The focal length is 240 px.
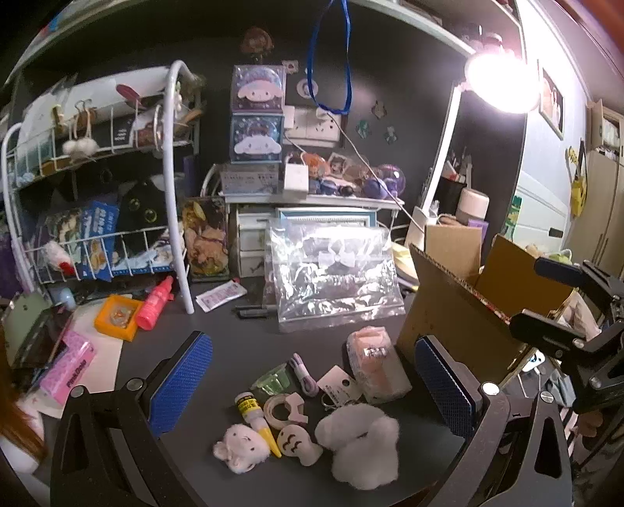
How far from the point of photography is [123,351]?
248 millimetres

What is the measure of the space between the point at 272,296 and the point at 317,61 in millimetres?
522

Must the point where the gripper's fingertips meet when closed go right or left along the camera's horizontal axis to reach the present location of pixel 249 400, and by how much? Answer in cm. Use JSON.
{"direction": "left", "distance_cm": 6.2}

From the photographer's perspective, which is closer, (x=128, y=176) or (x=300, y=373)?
(x=300, y=373)

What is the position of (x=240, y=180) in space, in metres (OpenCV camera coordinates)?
(-0.112, -0.135, 0.353)

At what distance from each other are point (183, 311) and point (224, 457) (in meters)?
0.242

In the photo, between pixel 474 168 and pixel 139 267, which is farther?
pixel 474 168

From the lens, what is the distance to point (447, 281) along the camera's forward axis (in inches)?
7.34

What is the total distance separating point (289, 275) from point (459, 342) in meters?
0.244

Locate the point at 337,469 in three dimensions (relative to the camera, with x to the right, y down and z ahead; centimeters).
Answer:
(2.3, 17.5, 15.1)

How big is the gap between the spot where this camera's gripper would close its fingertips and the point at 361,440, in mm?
121

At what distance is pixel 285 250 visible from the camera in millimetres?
360

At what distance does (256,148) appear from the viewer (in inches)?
13.62

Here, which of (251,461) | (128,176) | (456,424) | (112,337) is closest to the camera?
(456,424)

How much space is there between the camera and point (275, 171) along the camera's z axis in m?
0.355

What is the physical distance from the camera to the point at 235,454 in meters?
0.159

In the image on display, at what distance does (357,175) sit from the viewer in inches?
18.95

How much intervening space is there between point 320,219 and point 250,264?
150 mm

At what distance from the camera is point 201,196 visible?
1.191ft

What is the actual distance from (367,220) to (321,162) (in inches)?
5.74

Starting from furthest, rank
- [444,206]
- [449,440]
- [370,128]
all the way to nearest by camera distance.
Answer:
[444,206]
[370,128]
[449,440]

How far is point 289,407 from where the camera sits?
0.220 m

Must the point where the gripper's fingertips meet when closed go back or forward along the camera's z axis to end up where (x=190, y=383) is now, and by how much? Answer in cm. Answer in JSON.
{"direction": "back", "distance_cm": 4.8}

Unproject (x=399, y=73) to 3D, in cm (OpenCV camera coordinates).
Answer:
(23.2, -50.5, 44.9)

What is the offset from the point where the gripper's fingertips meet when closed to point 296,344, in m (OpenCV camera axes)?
(-0.019, 0.072, 0.185)

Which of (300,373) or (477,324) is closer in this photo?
(477,324)

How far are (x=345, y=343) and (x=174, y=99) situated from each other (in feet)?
1.330
